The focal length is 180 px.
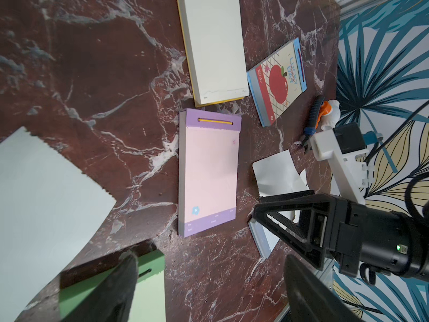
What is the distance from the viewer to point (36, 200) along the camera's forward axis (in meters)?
0.138

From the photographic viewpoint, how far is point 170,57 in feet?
0.656

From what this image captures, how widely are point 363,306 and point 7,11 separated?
1021 mm

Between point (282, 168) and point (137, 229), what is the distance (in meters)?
0.275

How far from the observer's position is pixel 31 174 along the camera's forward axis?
13.4cm

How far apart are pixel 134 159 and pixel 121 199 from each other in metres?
0.040

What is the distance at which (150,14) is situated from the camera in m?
0.182

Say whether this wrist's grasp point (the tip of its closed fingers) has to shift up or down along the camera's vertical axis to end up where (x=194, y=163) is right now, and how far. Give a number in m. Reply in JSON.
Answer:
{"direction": "up", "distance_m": 0.048}

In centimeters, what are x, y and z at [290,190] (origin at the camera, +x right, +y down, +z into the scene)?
(15.0, 5.4, 36.2)

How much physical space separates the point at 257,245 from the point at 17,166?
1.133 feet

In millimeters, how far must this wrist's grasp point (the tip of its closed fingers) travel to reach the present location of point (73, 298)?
136

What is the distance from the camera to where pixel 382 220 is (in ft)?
0.624

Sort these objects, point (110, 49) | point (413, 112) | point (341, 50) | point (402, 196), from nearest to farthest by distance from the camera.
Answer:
point (110, 49), point (413, 112), point (402, 196), point (341, 50)

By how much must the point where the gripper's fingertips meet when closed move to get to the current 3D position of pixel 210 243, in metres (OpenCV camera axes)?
(-0.003, 0.066, 0.176)

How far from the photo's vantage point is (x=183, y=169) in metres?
0.214

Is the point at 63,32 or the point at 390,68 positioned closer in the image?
the point at 63,32

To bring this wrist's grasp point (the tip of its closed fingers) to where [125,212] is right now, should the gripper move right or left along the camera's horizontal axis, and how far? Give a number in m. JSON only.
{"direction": "left", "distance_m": 0.090}

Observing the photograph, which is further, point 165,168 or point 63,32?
point 165,168

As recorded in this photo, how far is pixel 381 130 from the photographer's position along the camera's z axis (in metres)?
0.537

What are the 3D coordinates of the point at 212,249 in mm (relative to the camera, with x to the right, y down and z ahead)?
(-3, 126, 274)

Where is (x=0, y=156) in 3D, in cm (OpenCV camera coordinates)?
(-15.2, -0.3, 12.3)

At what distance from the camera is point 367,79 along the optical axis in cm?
54.3

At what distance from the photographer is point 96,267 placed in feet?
0.560

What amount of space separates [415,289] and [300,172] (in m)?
0.503

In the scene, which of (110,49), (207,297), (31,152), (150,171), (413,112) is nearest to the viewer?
(31,152)

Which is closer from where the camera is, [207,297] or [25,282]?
[25,282]

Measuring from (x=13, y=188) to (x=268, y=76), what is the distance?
32.6 cm
